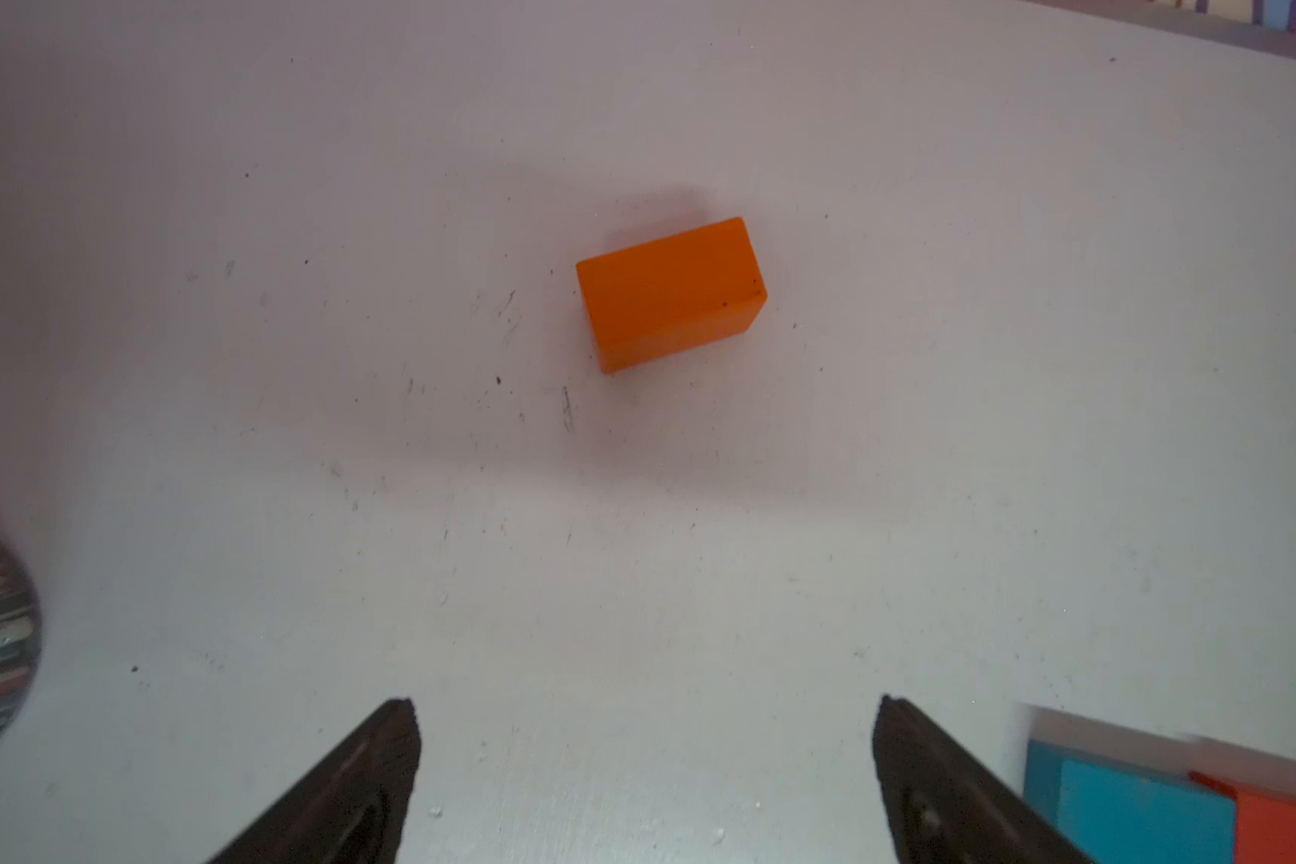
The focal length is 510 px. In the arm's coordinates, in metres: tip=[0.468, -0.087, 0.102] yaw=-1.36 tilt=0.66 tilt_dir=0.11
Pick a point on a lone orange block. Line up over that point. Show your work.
Lone orange block: pixel (671, 293)
Going straight down, the gripper lands at: (624, 644)
Error right in the image: about 0.014 m
Error up in the image: about 0.109 m
Image right, in the arm's axes = (cos(yaw), sin(yaw)) = (cos(-1.36), sin(-1.36)) = (0.209, -0.978)
Image up, in the arm's axes = (-sin(yaw), cos(yaw)) = (0.978, 0.209)
Move = error right * image right + error up * image up = 0.014 * (0.209, -0.978) + 0.109 * (0.978, 0.209) = (0.110, 0.009) m
New position = tip + move = (0.468, -0.087) + (0.110, 0.009) = (0.578, -0.078) m
Length of the move = sqrt(0.110^2 + 0.009^2) = 0.110 m
Lined up before the move (within 0.02 m)? 0.110 >= 0.02, so no
